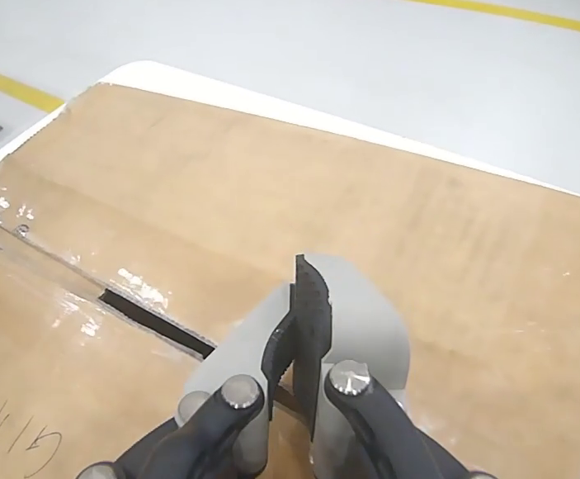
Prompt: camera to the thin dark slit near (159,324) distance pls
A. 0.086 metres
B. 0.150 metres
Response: B

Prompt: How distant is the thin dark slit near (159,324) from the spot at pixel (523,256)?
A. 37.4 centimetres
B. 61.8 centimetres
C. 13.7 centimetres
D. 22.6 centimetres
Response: C

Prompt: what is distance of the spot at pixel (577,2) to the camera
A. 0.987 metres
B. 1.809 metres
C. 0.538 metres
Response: B

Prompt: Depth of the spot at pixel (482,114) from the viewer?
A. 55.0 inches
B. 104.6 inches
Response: A

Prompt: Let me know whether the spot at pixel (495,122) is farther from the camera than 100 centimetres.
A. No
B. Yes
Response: B

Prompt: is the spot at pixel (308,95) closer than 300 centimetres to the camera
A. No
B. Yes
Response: B

